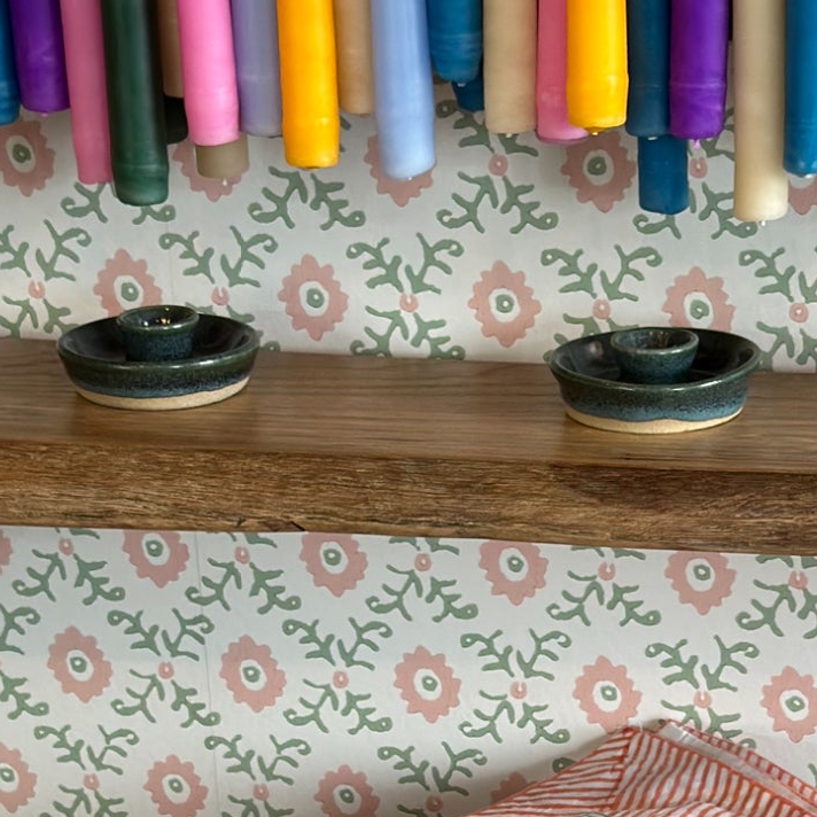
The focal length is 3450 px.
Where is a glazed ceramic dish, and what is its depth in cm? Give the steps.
Position in the image: (654, 379)
Edge pixels: (559, 382), (747, 376)
Apparent size = sqrt((747 - 559)^2 + (382 - 376)^2) = 188 px
Actual size ≈ 7.6 cm
Depth = focal length * actual size / apparent size = 3450 * 7.6 / 188 = 139.5 cm
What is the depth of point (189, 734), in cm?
160.1
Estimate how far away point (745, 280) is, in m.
1.462
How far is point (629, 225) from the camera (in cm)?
146.1
